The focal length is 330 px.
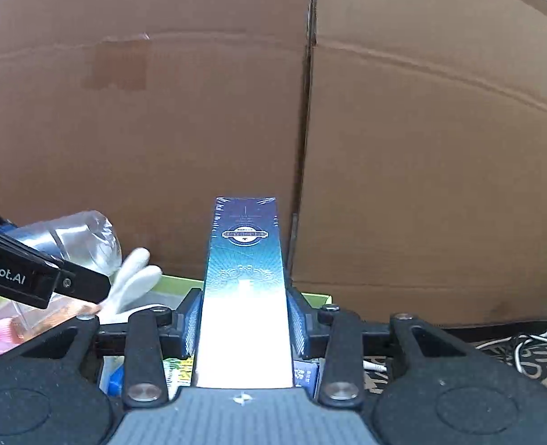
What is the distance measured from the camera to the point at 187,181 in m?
0.29

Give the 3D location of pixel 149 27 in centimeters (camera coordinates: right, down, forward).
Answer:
(-10.6, -17.3, 24.3)

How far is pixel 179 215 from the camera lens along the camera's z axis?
0.984 feet

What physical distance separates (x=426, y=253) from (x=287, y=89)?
221mm

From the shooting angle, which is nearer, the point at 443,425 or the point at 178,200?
the point at 443,425

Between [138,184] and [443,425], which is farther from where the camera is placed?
[138,184]

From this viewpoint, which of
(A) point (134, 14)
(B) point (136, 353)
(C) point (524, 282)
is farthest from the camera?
(C) point (524, 282)

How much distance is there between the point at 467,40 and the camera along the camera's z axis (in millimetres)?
265

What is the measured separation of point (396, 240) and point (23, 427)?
334 mm

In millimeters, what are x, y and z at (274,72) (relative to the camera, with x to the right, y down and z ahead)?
(2, -129, 268)

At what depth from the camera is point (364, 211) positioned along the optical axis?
0.31 metres

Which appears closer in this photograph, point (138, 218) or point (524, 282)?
point (138, 218)

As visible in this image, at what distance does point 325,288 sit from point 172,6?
1.011 feet

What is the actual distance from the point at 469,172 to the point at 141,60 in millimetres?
342

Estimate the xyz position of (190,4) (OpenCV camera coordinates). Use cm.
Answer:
(-7.0, -19.1, 24.0)

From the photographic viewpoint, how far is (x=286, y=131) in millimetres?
286

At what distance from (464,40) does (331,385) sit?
1.164 feet

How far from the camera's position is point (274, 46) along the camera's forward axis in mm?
261

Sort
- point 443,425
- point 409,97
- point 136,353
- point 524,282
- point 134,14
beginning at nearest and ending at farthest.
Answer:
point 443,425 → point 136,353 → point 134,14 → point 409,97 → point 524,282

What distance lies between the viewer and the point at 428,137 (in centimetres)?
29.4

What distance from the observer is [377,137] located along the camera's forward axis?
292 millimetres

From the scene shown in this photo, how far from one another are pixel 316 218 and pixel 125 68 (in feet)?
0.74

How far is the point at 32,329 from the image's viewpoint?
19.5 cm
